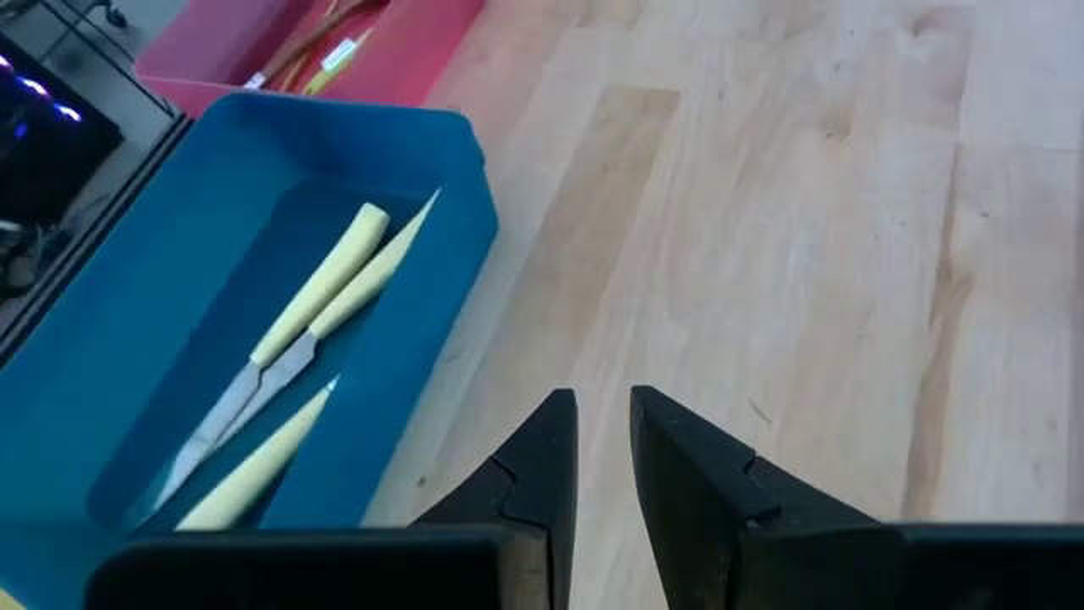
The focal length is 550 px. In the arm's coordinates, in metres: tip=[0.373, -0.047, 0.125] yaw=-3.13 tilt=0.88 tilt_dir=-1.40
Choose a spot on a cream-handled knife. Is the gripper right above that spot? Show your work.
Cream-handled knife: pixel (356, 246)
Where the gripper would land: (633, 515)
Gap right in the picture ≈ -0.144 m
Gap up in the picture ≈ 0.148 m
Picture right, in the arm's axes = (cos(yaw), sin(yaw)) = (cos(-3.13), sin(-3.13)) = (-1.000, -0.012)
Picture up, in the arm's axes = (-sin(yaw), cos(yaw)) = (0.012, -1.000)
Move = gap right * picture right + gap up * picture up = -0.144 * (-1.000, -0.012) + 0.148 * (0.012, -1.000) = (0.146, -0.146) m
Target = tip + move = (0.373, -0.047) + (0.146, -0.146) = (0.519, -0.193) m
Distance to move = sqrt(0.146^2 + (-0.146)^2) = 0.206 m
Lined up (within 0.02 m)? 0.206 >= 0.02, so no
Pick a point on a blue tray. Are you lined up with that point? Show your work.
Blue tray: pixel (114, 378)
Where the gripper would land: (633, 515)
Gap right in the picture ≈ -0.286 m
Gap up in the picture ≈ 0.080 m
Picture right, in the arm's axes = (cos(yaw), sin(yaw)) = (cos(-3.13), sin(-3.13)) = (-1.000, -0.012)
Picture up, in the arm's axes = (-sin(yaw), cos(yaw)) = (0.012, -1.000)
Move = gap right * picture right + gap up * picture up = -0.286 * (-1.000, -0.012) + 0.080 * (0.012, -1.000) = (0.287, -0.077) m
Target = tip + move = (0.373, -0.047) + (0.287, -0.077) = (0.660, -0.124) m
Distance to move = sqrt(0.287^2 + (-0.077)^2) = 0.297 m
Lined up (within 0.02 m)? 0.297 >= 0.02, so no
